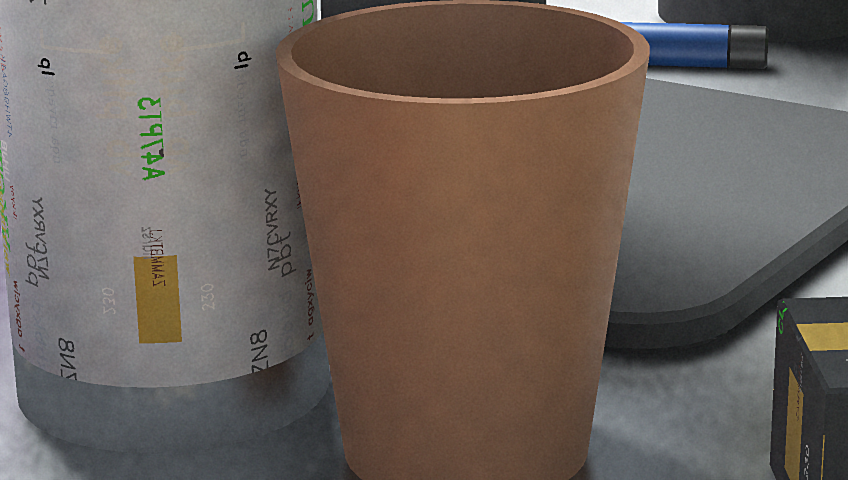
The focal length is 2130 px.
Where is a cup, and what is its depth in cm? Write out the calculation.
Location: (464, 226)
Edges: (308, 240), (620, 240)
Size in the image = 620 - 308 = 312 px
Actual size ≈ 6.0 cm
Depth = focal length * actual size / size in the image = 2130 * 6.0 / 312 = 41.0 cm
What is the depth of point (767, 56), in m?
0.687
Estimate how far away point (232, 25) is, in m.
0.415
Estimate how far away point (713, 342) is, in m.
0.490
